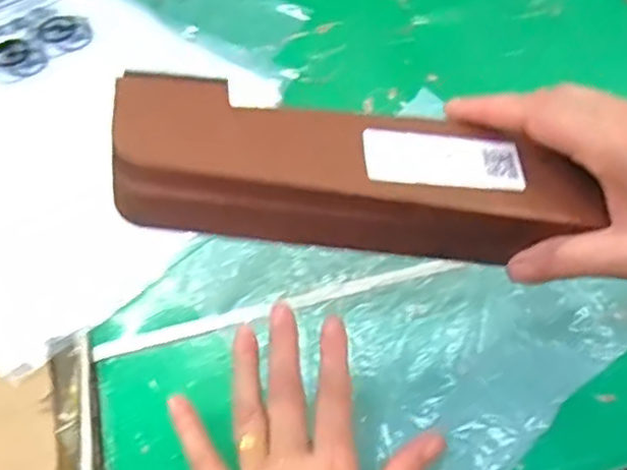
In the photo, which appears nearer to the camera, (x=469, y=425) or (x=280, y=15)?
(x=469, y=425)

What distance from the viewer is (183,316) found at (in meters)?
0.472

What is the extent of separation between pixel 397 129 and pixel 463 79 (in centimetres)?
23.6

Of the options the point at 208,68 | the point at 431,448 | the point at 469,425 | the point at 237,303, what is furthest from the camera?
the point at 208,68

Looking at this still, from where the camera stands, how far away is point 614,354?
0.431 m

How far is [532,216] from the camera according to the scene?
1.104 ft

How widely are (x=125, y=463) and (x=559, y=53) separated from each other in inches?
18.04

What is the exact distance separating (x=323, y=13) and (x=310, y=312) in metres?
0.283

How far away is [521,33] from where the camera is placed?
0.596m

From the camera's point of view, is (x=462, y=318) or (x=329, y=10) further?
(x=329, y=10)

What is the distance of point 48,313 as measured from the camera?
477 millimetres

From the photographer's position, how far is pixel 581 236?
0.341m

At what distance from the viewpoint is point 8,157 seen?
0.554 m

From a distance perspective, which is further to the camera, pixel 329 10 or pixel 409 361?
pixel 329 10

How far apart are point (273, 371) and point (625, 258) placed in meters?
0.192

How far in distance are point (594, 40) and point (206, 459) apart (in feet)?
1.489

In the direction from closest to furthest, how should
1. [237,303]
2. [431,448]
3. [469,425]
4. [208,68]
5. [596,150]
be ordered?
[596,150]
[431,448]
[469,425]
[237,303]
[208,68]

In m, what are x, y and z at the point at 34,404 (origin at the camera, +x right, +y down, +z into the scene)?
(-0.173, 0.105, 0.444)

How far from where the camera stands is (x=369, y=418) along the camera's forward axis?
0.421 meters

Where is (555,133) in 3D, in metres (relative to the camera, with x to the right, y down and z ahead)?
(0.115, -0.048, 0.331)

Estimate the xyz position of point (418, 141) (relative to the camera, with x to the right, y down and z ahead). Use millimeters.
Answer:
(53, -46, 350)

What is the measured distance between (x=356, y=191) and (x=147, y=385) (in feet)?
0.691

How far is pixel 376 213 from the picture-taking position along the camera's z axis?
336mm
